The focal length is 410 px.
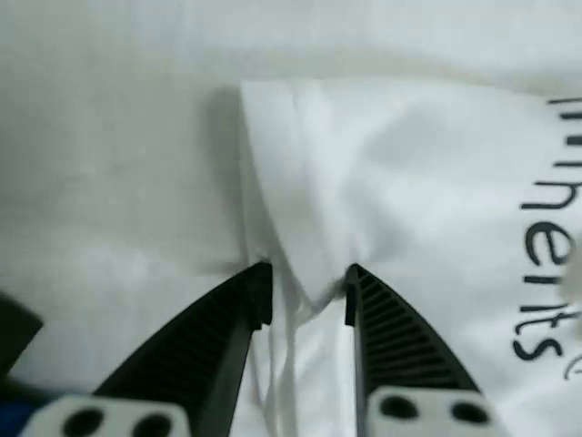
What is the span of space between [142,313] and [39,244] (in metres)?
0.037

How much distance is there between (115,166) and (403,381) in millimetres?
88

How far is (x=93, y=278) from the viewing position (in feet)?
0.414

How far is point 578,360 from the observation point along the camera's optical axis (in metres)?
0.152

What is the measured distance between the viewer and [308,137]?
11.8 centimetres

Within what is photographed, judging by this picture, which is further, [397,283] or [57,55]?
[397,283]

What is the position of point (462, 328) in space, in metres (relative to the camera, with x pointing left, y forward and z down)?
(-0.065, 0.149, 0.041)

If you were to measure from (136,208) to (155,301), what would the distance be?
1.34 inches

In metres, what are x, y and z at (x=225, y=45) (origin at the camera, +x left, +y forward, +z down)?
(0.014, 0.102, -0.041)

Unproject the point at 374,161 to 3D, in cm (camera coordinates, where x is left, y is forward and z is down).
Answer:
(-2.8, 12.3, -1.5)

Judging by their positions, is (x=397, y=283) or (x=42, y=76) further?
(x=397, y=283)

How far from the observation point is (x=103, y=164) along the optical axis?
111mm

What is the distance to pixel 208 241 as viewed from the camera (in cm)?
12.9

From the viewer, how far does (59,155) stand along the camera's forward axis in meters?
0.109

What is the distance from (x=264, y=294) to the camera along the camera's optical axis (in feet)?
0.416

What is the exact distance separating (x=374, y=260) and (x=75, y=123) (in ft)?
0.318

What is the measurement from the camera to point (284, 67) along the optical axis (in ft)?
0.354

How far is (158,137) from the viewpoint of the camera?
0.110m

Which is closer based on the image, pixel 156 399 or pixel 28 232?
pixel 156 399

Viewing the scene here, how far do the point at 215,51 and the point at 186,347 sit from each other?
71mm
